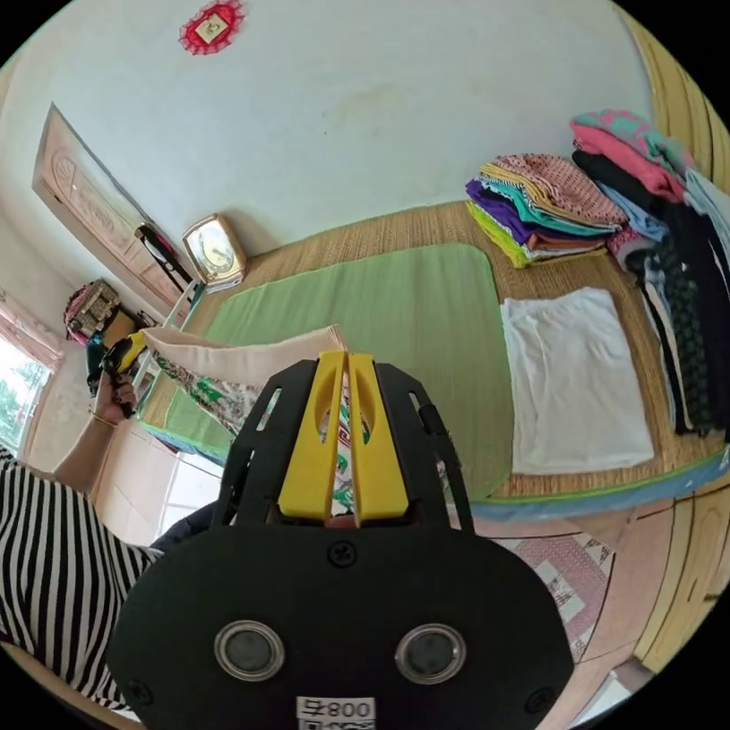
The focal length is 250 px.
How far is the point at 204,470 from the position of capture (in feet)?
4.404

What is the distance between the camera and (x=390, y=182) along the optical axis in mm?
781

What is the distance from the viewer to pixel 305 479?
0.212ft

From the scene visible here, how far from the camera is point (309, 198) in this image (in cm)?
86.4

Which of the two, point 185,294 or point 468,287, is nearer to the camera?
point 468,287

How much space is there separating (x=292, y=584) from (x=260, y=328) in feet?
2.842

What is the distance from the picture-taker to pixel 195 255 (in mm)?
1070

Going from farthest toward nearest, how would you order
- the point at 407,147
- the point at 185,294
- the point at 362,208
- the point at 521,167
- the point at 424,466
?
the point at 185,294, the point at 362,208, the point at 407,147, the point at 521,167, the point at 424,466

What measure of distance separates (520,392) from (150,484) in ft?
7.859

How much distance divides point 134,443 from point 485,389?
2.771 m

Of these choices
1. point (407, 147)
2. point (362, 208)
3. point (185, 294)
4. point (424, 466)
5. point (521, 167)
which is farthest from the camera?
point (185, 294)

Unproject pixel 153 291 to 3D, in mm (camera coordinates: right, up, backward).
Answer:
(-1720, 602, -1541)

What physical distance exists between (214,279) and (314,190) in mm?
720

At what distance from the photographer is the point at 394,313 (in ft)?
2.072

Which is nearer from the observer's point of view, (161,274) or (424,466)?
(424,466)

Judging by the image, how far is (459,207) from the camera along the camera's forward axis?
2.557ft

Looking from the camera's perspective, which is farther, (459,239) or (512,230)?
(459,239)

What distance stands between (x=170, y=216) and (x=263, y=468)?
1.504 m

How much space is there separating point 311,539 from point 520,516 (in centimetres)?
50.8

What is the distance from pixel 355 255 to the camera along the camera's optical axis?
82.9 centimetres

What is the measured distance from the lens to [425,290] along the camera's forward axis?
2.084ft

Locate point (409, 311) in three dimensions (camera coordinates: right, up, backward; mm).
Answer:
(114, 134, -619)

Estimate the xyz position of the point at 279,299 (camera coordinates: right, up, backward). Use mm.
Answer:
(-310, 237, -854)
